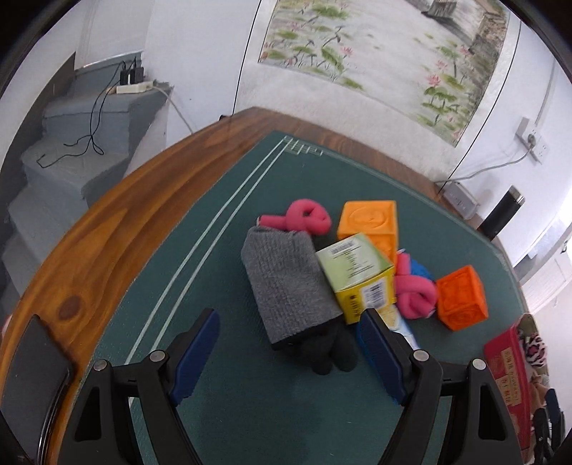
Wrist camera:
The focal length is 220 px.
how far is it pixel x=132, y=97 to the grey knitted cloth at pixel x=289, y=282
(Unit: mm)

Around 773 mm.

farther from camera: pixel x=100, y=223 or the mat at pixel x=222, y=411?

It's pixel x=100, y=223.

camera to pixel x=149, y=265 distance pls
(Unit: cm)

16.5 cm.

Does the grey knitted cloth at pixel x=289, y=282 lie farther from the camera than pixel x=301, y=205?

No

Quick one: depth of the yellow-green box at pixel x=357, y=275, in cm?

It's 14.1 cm away.

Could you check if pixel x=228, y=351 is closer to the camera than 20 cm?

Yes

